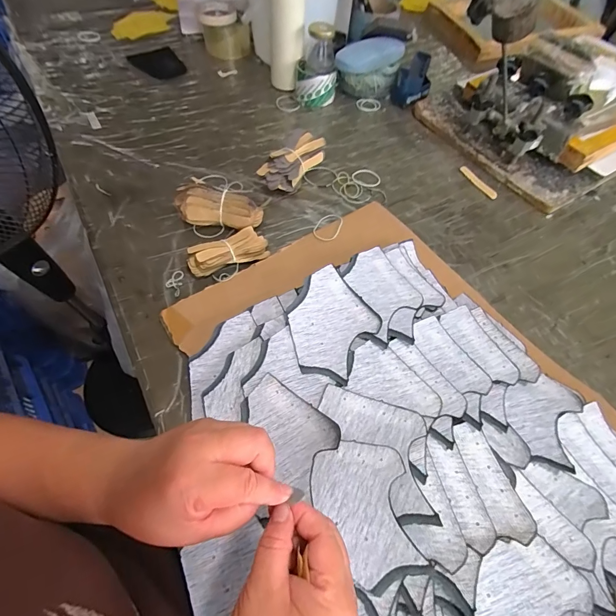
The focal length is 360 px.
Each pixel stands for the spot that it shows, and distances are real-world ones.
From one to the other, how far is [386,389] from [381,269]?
164 millimetres

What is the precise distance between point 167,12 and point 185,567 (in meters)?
1.17

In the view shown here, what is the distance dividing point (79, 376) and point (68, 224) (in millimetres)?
706

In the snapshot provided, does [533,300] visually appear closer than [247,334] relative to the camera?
No

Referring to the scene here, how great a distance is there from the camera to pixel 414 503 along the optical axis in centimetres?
30.3

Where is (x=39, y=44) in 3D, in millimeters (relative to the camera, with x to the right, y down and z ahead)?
(-596, -583, 790)

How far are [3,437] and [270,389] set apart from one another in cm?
22.2

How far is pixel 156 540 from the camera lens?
0.778ft

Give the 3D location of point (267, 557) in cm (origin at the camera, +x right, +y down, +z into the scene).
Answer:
(-2.6, 15.7, 22.4)

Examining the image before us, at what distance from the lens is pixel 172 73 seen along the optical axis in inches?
29.97

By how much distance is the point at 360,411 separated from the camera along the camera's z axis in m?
0.36

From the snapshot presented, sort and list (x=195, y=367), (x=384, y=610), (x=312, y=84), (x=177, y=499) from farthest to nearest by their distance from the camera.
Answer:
(x=312, y=84) → (x=195, y=367) → (x=384, y=610) → (x=177, y=499)

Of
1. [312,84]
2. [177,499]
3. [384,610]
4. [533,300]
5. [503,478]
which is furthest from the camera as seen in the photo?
[312,84]

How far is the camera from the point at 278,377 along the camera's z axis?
1.269 ft

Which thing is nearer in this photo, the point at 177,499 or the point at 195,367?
the point at 177,499

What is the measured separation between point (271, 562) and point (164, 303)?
0.33 meters

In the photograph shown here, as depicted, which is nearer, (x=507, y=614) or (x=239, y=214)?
(x=507, y=614)

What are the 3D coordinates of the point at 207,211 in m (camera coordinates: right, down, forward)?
(-0.142, -0.136, 0.504)

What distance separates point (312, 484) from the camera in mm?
328

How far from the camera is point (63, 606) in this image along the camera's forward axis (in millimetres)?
203

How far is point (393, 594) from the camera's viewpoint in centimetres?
28.7

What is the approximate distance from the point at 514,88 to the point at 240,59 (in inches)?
22.46

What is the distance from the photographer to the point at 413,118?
710 mm
